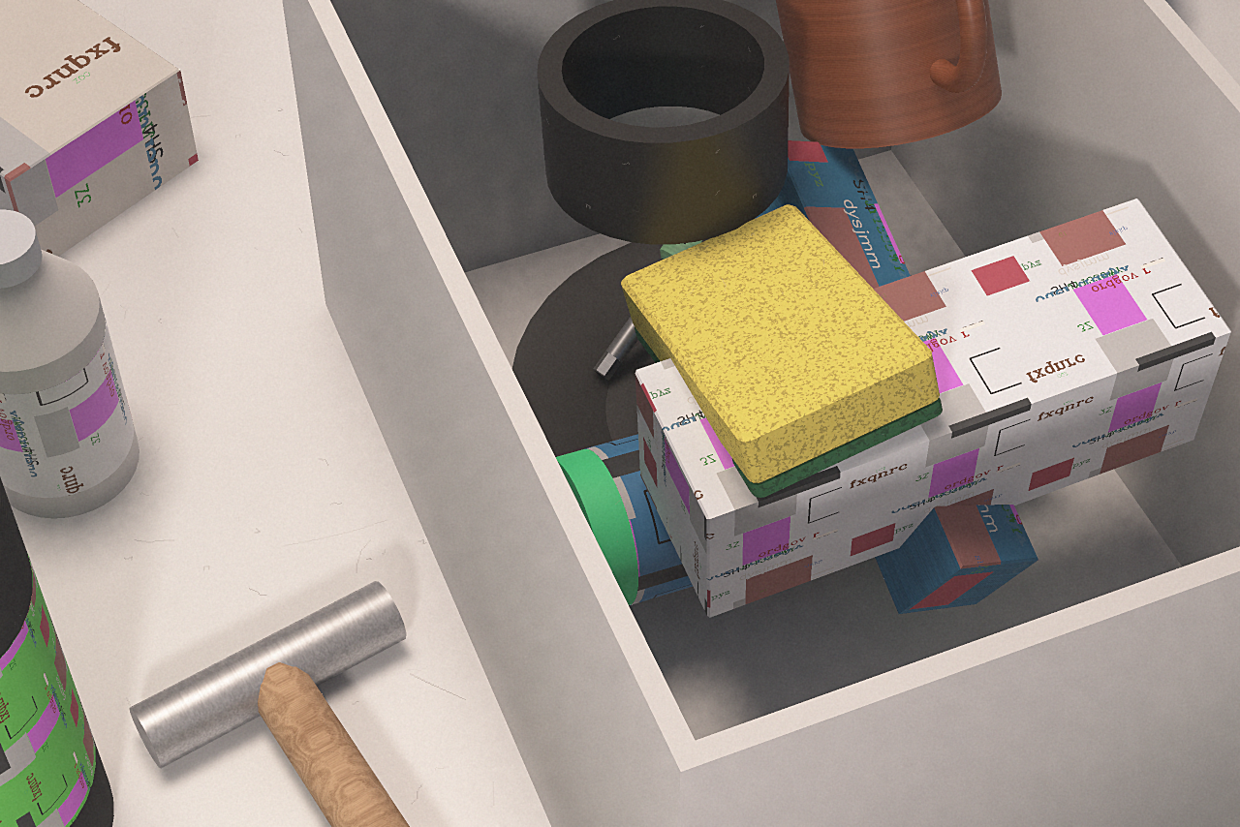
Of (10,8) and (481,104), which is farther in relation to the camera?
(10,8)

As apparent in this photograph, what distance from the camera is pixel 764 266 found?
2.528ft

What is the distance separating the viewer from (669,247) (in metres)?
0.941

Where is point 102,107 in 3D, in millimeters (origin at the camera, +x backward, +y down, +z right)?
(-980, -143, -241)

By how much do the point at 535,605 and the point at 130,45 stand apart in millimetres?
432

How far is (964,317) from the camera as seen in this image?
762 mm

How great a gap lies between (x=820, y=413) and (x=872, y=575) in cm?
19.8

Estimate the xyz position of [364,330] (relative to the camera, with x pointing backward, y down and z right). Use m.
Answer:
(-0.895, -0.035, -0.109)

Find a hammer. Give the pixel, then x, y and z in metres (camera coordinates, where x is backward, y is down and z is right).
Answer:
(289, 704), at (-0.820, 0.113, -0.129)

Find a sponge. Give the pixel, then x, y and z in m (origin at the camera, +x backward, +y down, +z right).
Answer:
[783,349], at (-0.732, -0.022, 0.057)

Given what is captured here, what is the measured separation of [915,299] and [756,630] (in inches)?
6.91

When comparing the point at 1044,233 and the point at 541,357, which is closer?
the point at 1044,233

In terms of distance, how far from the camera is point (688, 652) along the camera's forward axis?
34.02 inches

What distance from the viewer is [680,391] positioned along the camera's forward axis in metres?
0.748

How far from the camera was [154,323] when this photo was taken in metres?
0.977

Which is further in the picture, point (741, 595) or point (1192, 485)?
point (1192, 485)

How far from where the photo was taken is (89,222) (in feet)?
3.299

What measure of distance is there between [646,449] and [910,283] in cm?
11.5

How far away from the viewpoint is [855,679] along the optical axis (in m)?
0.857
